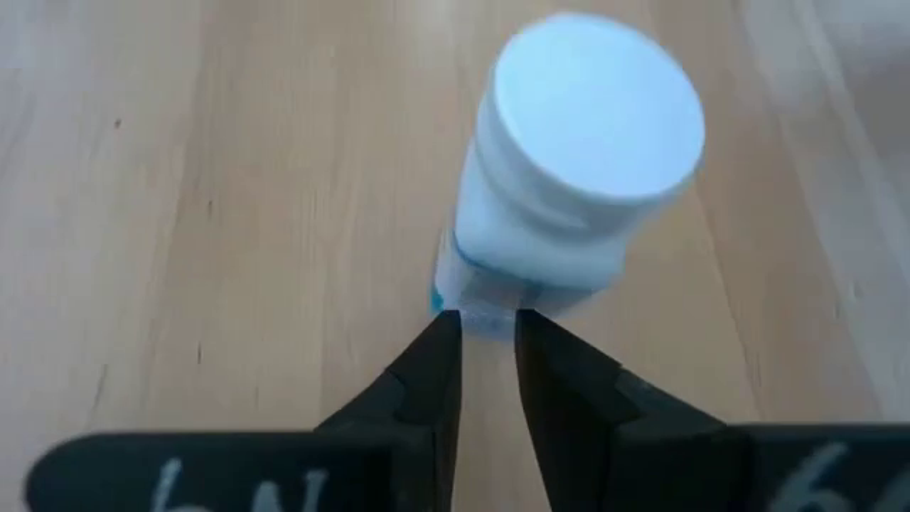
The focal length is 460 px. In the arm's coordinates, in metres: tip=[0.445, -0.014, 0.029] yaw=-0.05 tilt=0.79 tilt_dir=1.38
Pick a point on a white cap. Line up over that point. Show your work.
White cap: at (577, 179)
Going straight down, the gripper lands at: (497, 327)
Error right in the picture ≈ 0.002 m
Error up in the picture ≈ 0.011 m
Picture right, in the arm's axes = (cos(yaw), sin(yaw)) = (cos(-0.05), sin(-0.05)) = (0.999, -0.050)
Picture up, in the arm's axes = (-sin(yaw), cos(yaw)) = (0.050, 0.999)
Move = error right × picture right + error up × picture up = 0.002 × (0.999, -0.050) + 0.011 × (0.050, 0.999) = (0.003, 0.011) m
New position = tip + move = (0.445, -0.014) + (0.003, 0.011) = (0.448, -0.003) m
Length of the move = √(0.003² + 0.011²) = 0.011 m
Lined up before the move (within 0.02 m)? 0.011 < 0.02, so yes
